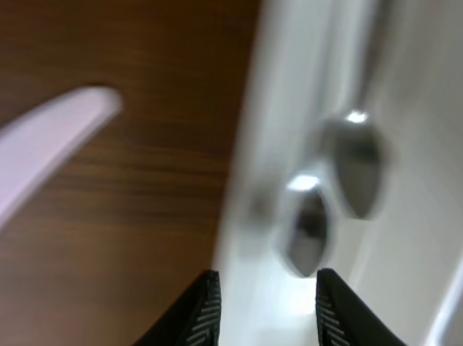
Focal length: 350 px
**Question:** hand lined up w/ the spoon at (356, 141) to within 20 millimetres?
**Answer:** No

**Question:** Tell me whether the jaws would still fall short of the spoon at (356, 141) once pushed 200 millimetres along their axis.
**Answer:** No

